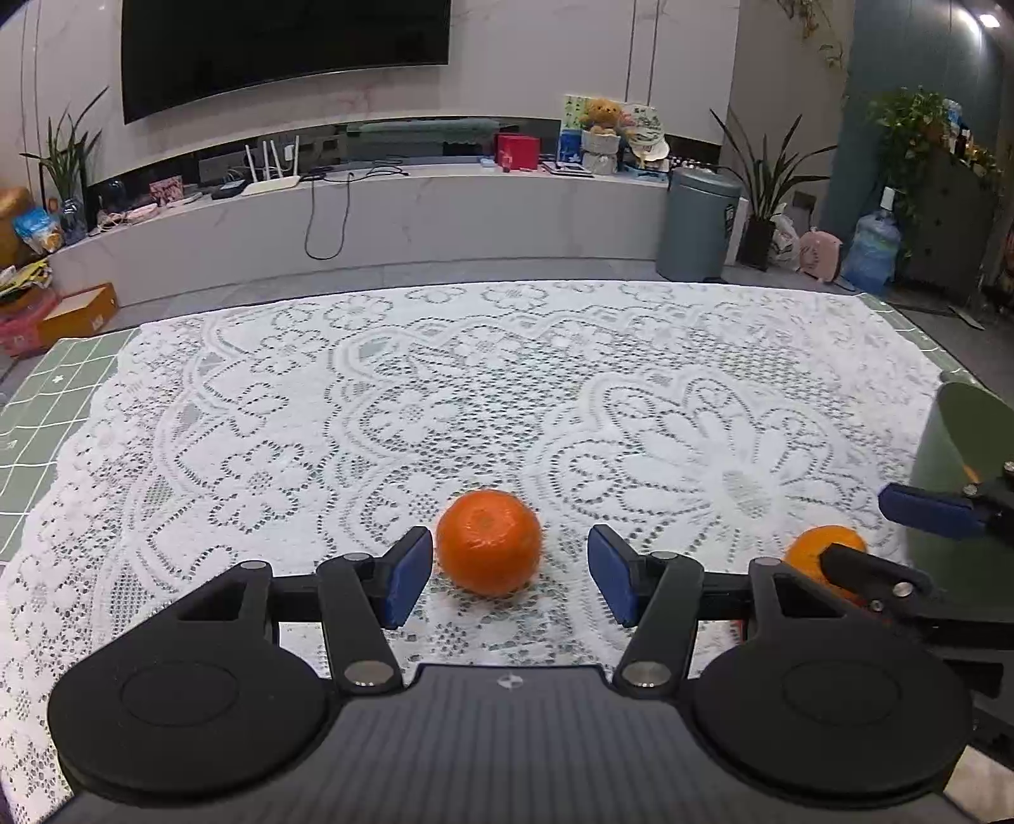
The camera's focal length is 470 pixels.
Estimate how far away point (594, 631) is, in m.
0.182
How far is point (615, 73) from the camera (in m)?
1.415
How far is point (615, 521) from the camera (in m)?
0.227
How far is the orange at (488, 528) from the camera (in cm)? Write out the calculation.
True size ≈ 4.5 cm
Edge pixels: (488, 489), (488, 598)
Size in pixels = 598 - 489 = 109 px
Distance = focal length × true size / size in pixels = 470 × 4.5 / 109 = 19.4 cm
